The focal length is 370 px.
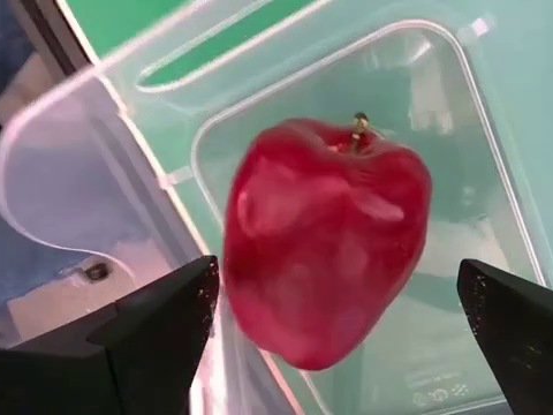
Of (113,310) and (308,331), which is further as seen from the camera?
(308,331)

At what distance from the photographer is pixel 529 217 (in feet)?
0.47

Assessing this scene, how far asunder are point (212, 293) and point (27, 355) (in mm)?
61

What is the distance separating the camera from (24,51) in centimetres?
51.2

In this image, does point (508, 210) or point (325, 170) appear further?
point (508, 210)

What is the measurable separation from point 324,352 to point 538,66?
0.12 m

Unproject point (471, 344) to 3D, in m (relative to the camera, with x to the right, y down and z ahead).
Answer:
(0.090, 0.063, 0.164)

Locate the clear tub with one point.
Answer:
(486, 173)

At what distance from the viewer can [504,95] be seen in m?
0.13

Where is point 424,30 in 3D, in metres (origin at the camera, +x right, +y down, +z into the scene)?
(0.055, -0.066, 0.135)

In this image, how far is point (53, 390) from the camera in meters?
0.05

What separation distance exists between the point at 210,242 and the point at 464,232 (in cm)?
11.7

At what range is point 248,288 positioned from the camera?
107 millimetres

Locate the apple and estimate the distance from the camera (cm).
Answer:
[325, 235], 9.6 cm

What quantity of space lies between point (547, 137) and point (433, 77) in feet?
0.16

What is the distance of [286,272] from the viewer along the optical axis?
0.330 ft

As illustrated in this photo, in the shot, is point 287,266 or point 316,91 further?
point 316,91

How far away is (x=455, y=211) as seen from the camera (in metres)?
0.15

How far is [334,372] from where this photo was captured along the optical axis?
0.625 ft
